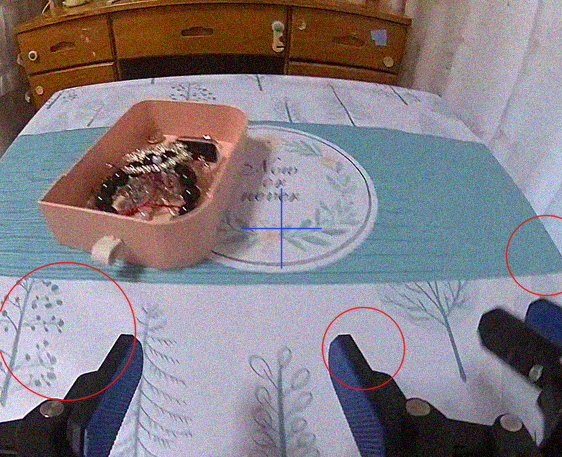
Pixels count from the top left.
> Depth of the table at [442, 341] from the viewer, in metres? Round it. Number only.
0.22
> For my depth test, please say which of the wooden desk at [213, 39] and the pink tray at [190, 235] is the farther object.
wooden desk
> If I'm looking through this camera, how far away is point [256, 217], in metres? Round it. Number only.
0.29
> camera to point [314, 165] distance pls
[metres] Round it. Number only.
0.35
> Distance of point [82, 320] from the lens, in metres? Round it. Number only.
0.20
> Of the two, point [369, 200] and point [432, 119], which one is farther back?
point [432, 119]
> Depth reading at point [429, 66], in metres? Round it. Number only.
0.77
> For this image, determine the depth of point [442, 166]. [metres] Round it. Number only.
0.38
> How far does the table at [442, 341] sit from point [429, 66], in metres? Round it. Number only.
0.79
